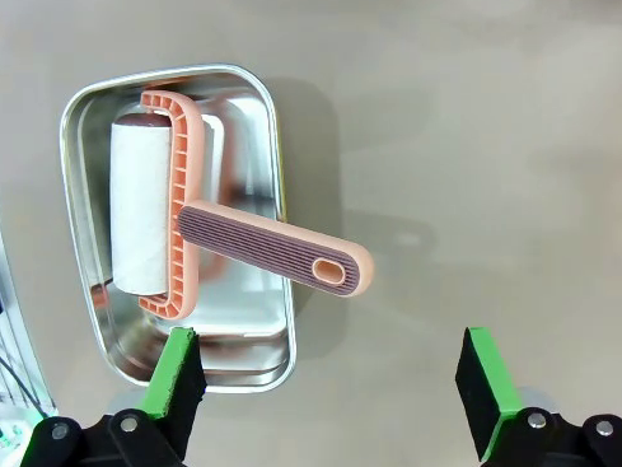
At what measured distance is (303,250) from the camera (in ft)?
0.67

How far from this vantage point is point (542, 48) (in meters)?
0.24

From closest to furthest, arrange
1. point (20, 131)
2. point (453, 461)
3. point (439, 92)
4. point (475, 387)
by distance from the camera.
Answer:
point (475, 387), point (439, 92), point (20, 131), point (453, 461)

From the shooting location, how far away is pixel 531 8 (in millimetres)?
238

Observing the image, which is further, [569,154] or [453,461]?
[453,461]

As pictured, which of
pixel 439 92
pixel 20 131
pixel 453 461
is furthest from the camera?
pixel 453 461

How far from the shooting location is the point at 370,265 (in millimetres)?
199

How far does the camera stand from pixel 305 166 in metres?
0.28

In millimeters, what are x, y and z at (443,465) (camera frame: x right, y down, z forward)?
(106, 191, 334)

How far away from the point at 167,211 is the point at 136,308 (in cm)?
9.3

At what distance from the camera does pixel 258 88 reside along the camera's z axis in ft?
0.70

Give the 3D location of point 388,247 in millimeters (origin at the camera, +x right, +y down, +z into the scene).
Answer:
(49, 9, 289)

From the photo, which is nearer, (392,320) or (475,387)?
(475,387)

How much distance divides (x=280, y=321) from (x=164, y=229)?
3.88 inches

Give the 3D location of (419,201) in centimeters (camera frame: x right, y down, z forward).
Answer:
(6.7, -2.0, 27.9)

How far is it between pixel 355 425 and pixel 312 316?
0.324 ft

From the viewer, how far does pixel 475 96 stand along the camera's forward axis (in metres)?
0.26

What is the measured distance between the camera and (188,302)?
0.869 feet

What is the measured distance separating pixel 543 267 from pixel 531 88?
0.392ft

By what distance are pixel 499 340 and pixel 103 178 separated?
287 millimetres

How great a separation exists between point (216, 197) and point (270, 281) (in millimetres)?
70

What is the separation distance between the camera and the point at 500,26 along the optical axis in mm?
244

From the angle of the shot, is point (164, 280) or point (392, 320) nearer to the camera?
point (164, 280)
